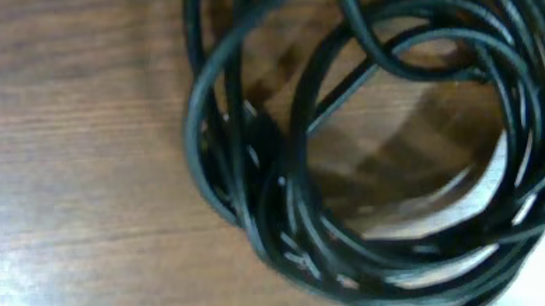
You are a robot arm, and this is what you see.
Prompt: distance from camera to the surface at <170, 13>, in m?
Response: 0.161

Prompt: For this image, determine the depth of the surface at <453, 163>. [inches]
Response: 7.0

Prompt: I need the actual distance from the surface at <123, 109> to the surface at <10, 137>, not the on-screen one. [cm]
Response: 4.1

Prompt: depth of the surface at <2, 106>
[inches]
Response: 6.6

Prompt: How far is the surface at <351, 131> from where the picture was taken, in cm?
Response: 17.4

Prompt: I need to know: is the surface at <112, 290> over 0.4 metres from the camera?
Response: no

